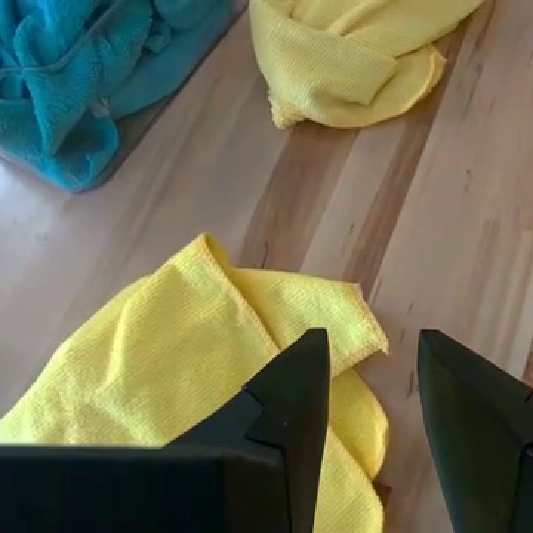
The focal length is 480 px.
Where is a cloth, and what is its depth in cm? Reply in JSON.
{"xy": [350, 59], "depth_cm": 29.6}
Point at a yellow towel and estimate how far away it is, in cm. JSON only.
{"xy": [162, 356], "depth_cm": 23.8}
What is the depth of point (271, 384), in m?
0.076
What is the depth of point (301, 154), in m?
0.310
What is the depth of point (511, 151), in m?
0.287
